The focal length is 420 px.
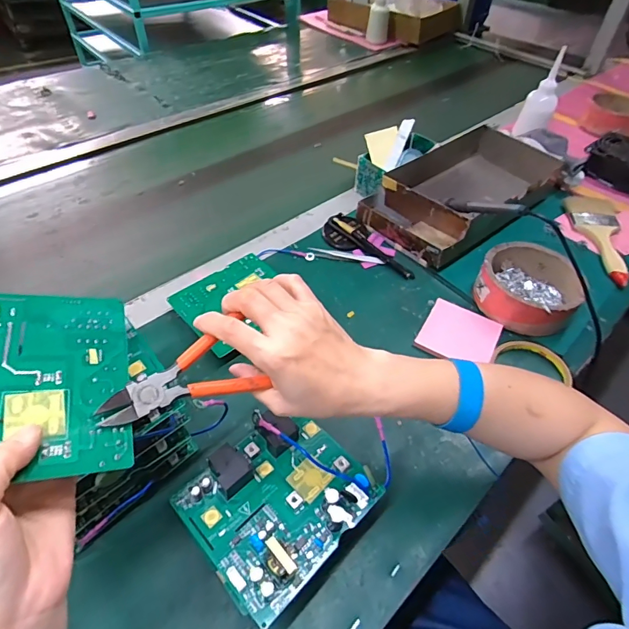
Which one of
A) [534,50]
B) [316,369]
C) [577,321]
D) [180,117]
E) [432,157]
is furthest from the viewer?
[534,50]

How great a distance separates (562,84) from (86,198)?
3.622ft

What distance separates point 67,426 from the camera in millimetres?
239

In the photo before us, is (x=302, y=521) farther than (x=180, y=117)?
No

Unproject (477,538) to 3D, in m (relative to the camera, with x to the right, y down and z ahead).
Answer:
(0.398, 0.547, 1.038)

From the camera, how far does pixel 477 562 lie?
1.033m

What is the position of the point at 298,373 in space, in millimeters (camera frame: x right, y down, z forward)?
(-10, 38, 268)

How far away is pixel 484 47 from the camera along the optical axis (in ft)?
3.982

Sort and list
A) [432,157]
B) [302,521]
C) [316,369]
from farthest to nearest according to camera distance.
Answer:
[432,157]
[302,521]
[316,369]

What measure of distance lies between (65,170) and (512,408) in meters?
0.795

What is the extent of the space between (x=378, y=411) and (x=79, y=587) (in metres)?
0.270

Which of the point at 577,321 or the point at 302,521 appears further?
the point at 577,321

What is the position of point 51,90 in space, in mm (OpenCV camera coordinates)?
(-596, -509, 933)

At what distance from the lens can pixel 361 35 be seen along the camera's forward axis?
122.3cm

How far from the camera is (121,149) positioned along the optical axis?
77.8 cm

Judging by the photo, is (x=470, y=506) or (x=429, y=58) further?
(x=429, y=58)

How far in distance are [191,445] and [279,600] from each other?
17.0 centimetres

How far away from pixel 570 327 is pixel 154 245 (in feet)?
1.859

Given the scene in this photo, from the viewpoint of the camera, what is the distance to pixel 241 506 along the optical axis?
33.2 cm

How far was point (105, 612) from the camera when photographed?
32.3 centimetres

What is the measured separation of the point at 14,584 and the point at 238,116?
2.912 feet

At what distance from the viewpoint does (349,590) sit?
0.344 meters

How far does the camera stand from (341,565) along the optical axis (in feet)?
1.165
